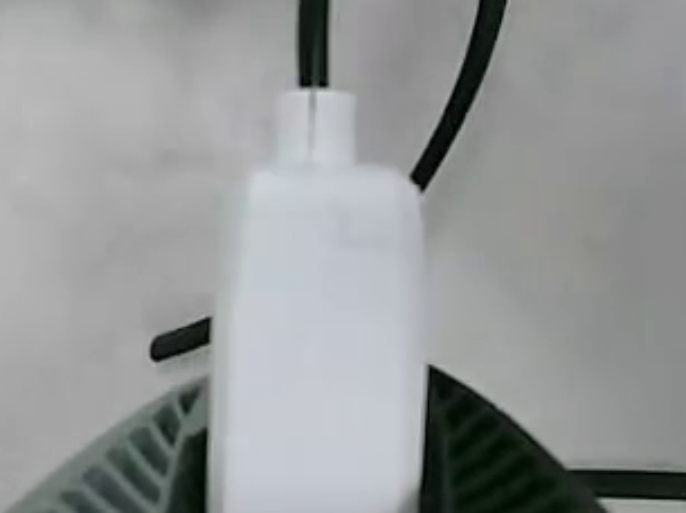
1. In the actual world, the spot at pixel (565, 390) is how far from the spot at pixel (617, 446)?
Straight line: 14 millimeters.
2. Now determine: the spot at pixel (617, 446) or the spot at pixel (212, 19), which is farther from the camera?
The spot at pixel (617, 446), I'd say.
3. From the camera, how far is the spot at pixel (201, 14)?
Approximately 153 millimeters.
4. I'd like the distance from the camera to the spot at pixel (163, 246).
Approximately 167 millimeters.
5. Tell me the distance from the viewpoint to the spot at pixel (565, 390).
The camera is 175 millimeters from the spot at pixel (565, 390).
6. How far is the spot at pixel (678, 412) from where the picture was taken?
Looks like 175 millimeters.
